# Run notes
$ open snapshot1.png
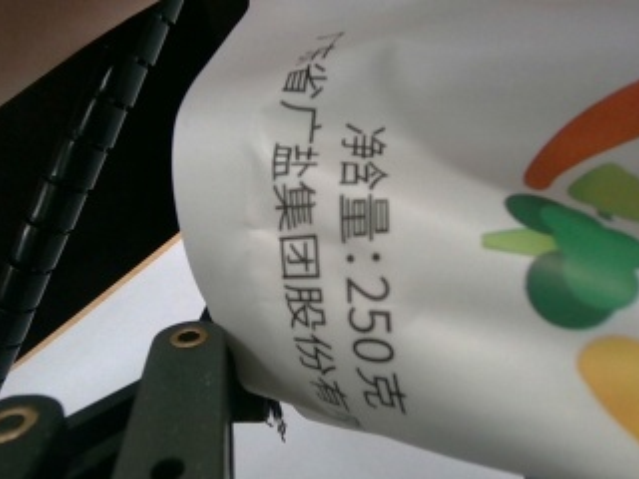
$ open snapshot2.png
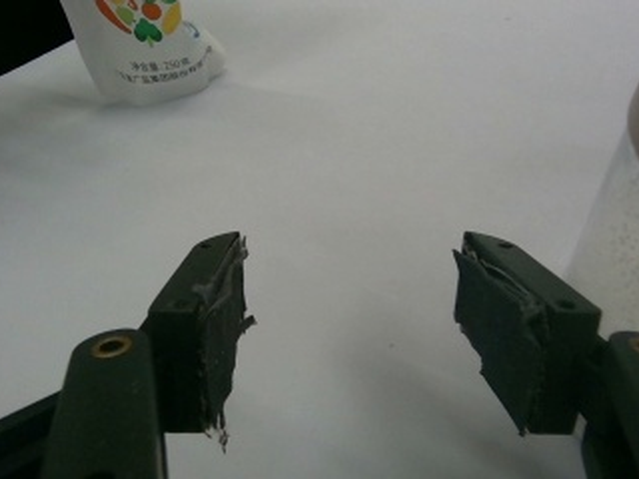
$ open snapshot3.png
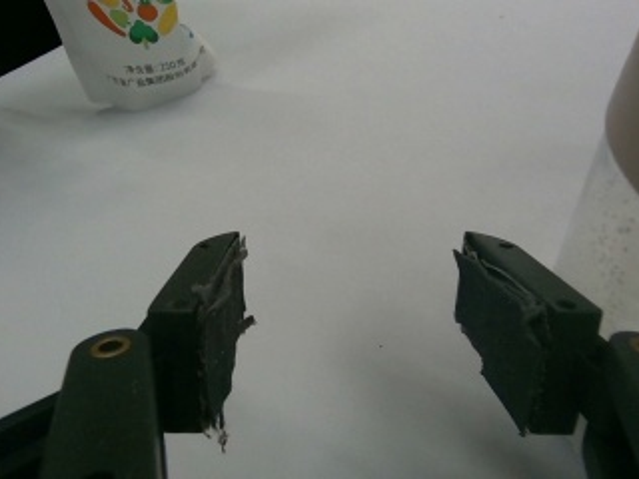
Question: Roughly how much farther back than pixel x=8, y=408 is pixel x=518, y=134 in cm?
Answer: Roughly 6 cm farther from the camera.

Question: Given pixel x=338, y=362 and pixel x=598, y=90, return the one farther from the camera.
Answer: Pixel x=598, y=90 lies farther out.

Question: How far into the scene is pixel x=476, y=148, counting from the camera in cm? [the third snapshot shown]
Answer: 20 cm, roughly.

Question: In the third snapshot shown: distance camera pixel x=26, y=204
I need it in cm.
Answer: Looks like 23 cm.

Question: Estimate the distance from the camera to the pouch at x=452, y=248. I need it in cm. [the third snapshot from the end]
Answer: It's 6 cm away.

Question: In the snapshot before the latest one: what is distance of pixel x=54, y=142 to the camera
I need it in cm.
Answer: That's 26 cm.

